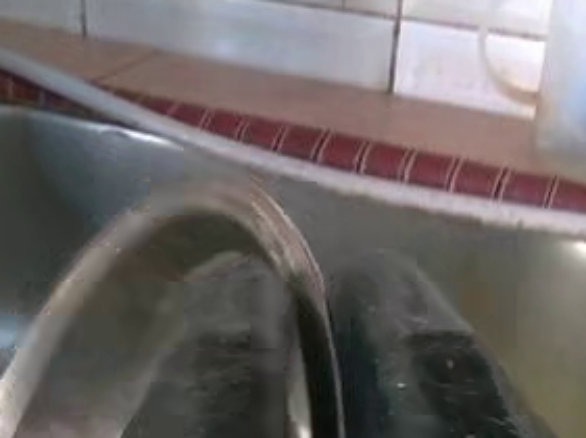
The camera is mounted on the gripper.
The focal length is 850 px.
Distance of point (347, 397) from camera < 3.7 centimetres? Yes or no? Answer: No
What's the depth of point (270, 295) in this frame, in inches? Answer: 3.2 inches
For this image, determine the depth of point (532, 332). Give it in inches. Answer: 12.9 inches
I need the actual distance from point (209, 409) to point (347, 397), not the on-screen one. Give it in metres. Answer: 0.016 metres
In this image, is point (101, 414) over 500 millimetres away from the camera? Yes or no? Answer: No
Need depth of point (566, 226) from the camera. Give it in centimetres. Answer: 30.5 centimetres
